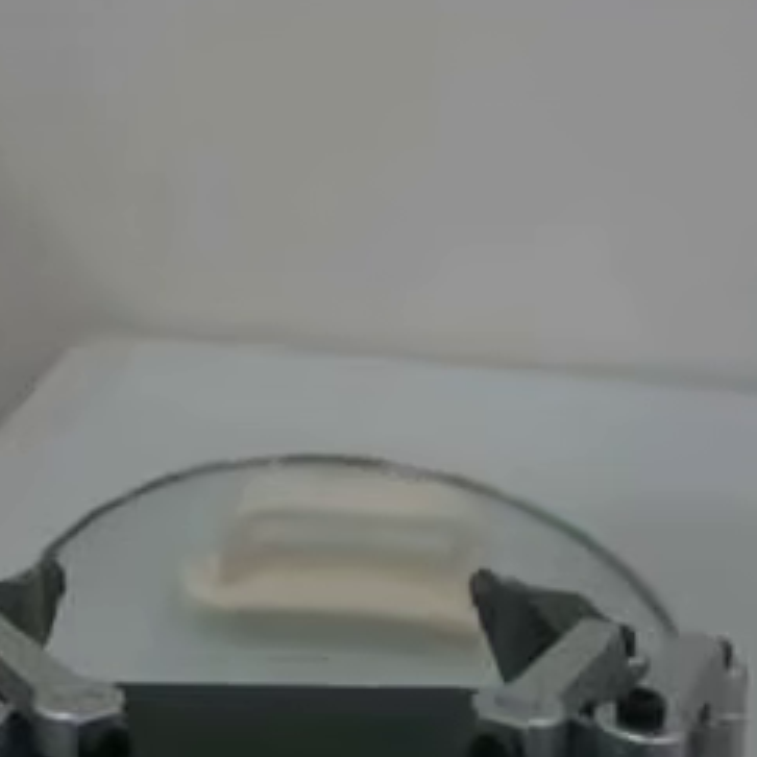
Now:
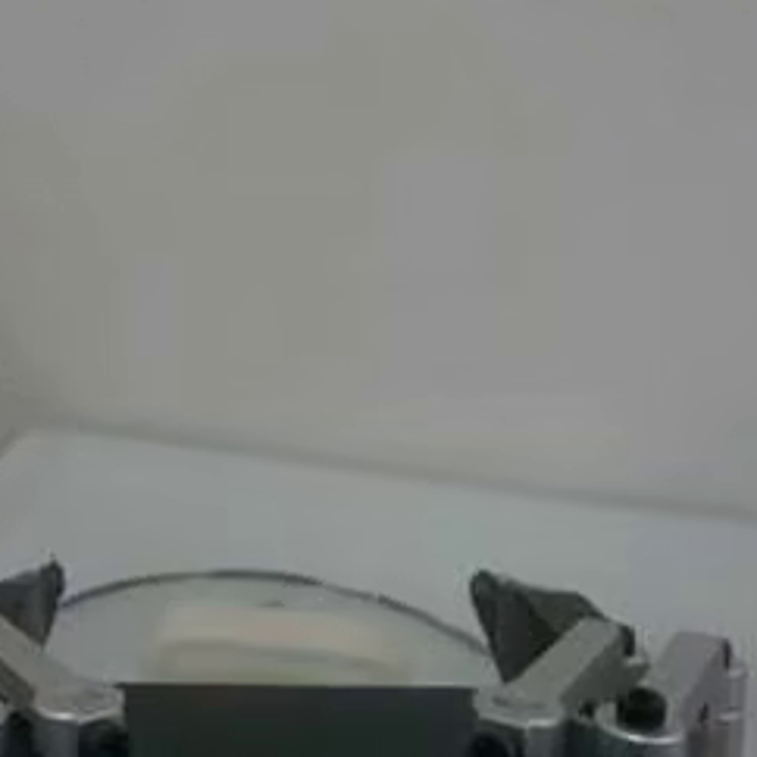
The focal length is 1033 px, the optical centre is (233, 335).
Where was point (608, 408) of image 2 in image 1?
[664, 286]
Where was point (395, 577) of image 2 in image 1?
[459, 456]
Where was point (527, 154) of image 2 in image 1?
[577, 30]
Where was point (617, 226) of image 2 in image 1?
[671, 100]
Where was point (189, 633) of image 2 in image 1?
[268, 502]
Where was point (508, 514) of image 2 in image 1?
[567, 395]
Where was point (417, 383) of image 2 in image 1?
[470, 270]
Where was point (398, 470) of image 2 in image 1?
[454, 359]
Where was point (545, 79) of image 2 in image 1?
out of view
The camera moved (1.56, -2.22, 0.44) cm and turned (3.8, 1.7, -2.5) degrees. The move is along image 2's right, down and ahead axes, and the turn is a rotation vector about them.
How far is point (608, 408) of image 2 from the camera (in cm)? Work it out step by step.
Same point in image 1: (664, 286)
Lens distortion: small
Corrected for the turn = (664, 286) rotated by (-3.8, -1.7, 2.5) degrees = (629, 373)
Disparity in y = 373 - 408 = -35 px
Pixels from centre = 373 - 335 = 38 px
Depth = (focal length × move down - pixels from centre × move ahead) / disparity = (1033 × (-2.22) - 38 × 0.44) / (-35) = (-2293.26 - 16.72) / (-35) = -2309.98 / (-35) = 66.0 cm
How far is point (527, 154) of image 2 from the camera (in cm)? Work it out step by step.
Same point in image 1: (577, 30)
Lens distortion: small
Corrected for the turn = (577, 30) rotated by (-3.8, -1.7, 2.5) degrees = (549, 120)
Disparity in y = 120 - 154 = -34 px
Pixels from centre = 120 - 335 = -215 px
Depth = (focal length × move down - pixels from centre × move ahead) / disparity = (1033 × (-2.22) - (-215) × 0.44) / (-34) = (-2293.26 - (-94.6)) / (-34) = -2198.66 / (-34) = 64.7 cm
